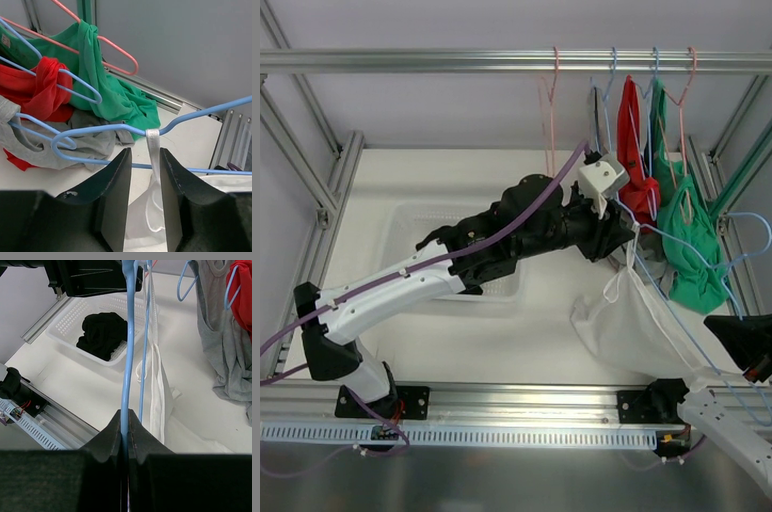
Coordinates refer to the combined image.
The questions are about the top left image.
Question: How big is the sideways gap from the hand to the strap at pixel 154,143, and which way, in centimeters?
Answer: 0.6 cm to the right

